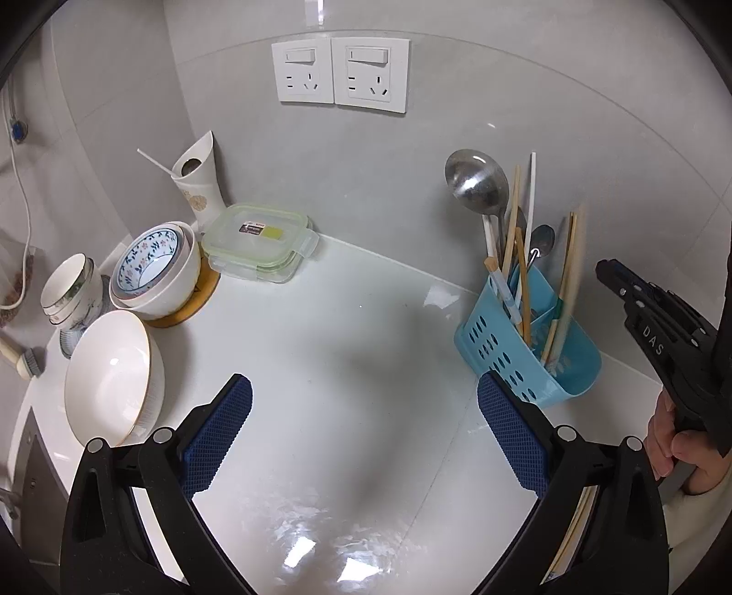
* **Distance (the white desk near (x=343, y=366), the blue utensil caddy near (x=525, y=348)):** 219 millimetres
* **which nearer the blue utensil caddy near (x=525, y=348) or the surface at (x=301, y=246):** the blue utensil caddy near (x=525, y=348)
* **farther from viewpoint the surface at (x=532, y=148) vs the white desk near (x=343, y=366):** the white desk near (x=343, y=366)
